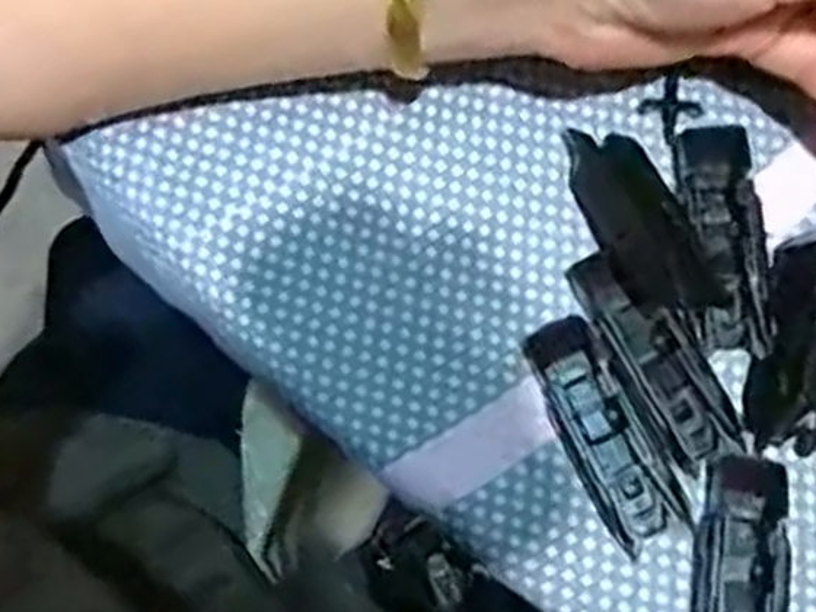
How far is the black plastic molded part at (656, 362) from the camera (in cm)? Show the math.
Edge pixels: (594, 254), (721, 455)
True size ≈ 6.8 cm
Apparent size = √((721 - 594)² + (455 - 254)²) = 238 px
Focal length ≈ 1040 px
Depth = focal length · true size / apparent size = 1040 · 6.8 / 238 = 29.7 cm
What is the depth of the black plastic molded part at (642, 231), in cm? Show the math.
Edge pixels: (583, 132), (671, 309)
True size ≈ 5.8 cm
Apparent size = √((671 - 583)² + (309 - 132)²) = 198 px
Depth = focal length · true size / apparent size = 1040 · 5.8 / 198 = 30.5 cm
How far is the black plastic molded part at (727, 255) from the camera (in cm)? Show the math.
Edge pixels: (706, 126), (749, 353)
True size ≈ 6.7 cm
Apparent size = √((749 - 706)² + (353 - 126)²) = 231 px
Depth = focal length · true size / apparent size = 1040 · 6.7 / 231 = 30.2 cm
